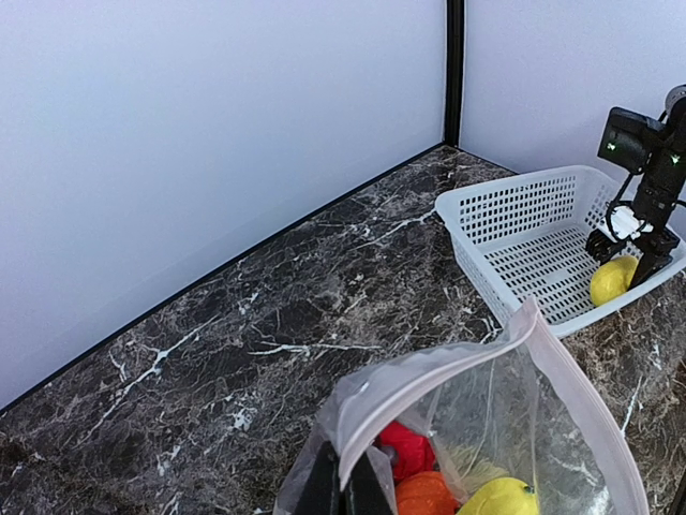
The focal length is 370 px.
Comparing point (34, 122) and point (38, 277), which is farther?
point (38, 277)

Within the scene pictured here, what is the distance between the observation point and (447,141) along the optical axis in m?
0.873

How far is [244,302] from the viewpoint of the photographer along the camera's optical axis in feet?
1.736

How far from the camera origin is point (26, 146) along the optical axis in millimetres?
326

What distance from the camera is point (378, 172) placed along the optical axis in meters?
0.772

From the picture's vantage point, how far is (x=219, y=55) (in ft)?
1.457

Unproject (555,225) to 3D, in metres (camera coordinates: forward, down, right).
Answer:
(0.564, -0.059, 0.389)

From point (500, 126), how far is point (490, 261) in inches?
16.75

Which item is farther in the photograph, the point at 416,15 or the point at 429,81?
the point at 429,81

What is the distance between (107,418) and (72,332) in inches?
6.59

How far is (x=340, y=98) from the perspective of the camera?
2.025 ft

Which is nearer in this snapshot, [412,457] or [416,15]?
[412,457]

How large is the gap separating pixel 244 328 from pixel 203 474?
0.208 metres

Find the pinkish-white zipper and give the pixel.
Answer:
(429, 383)

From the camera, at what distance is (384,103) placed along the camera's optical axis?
69.0 centimetres

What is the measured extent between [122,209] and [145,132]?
0.113m

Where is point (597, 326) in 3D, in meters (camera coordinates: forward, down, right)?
(0.420, 0.095, 0.371)

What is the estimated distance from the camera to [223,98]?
0.483 metres

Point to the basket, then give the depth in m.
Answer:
[504,220], 0.535 m
